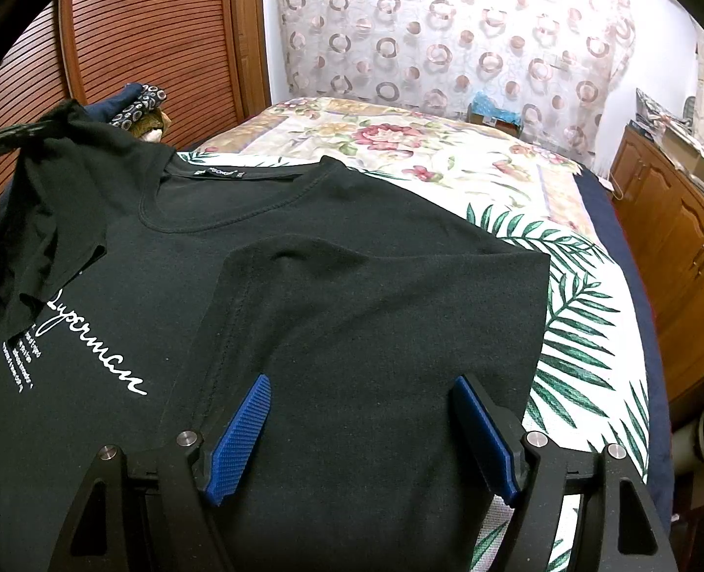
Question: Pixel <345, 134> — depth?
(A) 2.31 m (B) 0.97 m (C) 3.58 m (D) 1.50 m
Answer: B

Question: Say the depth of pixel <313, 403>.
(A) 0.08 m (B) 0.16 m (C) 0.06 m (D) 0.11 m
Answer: D

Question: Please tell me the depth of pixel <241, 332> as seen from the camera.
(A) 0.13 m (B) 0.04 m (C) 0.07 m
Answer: A

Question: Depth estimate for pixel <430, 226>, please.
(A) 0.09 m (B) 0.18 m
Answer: B

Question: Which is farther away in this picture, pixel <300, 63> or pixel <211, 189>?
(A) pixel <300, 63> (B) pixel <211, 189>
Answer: A

